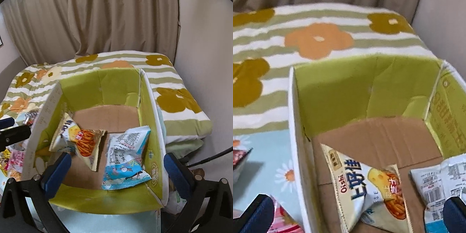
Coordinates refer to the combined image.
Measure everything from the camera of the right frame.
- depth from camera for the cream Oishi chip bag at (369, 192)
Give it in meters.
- Somewhere near 0.212 meters.
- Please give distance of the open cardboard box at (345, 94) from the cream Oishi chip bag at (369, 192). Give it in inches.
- Around 6.3 inches.
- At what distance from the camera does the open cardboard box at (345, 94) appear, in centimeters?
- Roughly 32.0 centimeters from the viewpoint.
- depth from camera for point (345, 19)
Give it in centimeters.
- I'd estimate 99.6 centimeters.
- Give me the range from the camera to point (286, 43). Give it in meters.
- It's roughly 0.832 meters from the lens.
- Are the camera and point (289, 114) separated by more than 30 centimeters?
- no
